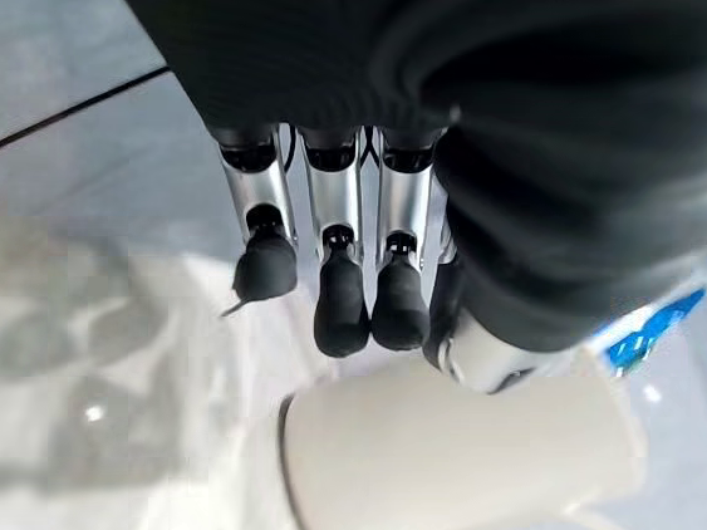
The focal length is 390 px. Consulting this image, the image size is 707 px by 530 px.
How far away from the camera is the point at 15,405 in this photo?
0.081 meters

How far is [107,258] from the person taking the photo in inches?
5.18

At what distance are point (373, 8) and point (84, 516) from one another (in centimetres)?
10.7

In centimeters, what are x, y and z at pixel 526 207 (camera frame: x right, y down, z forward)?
(2.8, -0.9, 6.4)

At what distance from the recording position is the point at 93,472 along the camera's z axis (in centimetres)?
8.7

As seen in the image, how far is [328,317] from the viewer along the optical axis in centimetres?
12.2

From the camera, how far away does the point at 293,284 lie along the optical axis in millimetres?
124

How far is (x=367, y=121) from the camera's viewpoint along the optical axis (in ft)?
0.266

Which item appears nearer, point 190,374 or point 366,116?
point 366,116

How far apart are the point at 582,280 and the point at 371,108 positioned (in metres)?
0.050

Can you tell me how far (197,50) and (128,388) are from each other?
0.282 ft

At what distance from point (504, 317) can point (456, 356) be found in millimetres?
34

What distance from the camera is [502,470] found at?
6.33 inches

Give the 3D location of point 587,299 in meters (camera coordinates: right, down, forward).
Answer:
(0.043, 0.006, 0.070)

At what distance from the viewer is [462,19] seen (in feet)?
0.162

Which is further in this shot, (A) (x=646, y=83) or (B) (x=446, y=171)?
(B) (x=446, y=171)

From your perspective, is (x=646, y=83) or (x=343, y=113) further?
(x=343, y=113)

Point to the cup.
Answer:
(457, 457)
